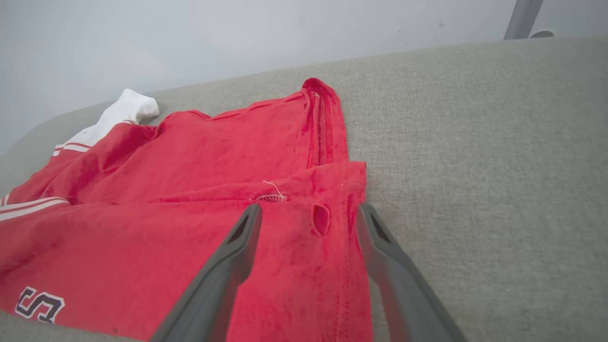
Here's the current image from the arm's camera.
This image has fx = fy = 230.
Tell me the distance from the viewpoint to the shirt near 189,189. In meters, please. About 0.199 meters
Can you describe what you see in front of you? A red garment with white stripes, a white part at its far end and a dark character with a white outline lies on a grey fabric-covered surface. My two gripper fingers reach in from the bottom of the view, and a pale, plain background shows behind the surface.
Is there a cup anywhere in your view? No, I don't see one.
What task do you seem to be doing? Handling or folding a garment, it seems.
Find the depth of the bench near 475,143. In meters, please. About 0.172 meters
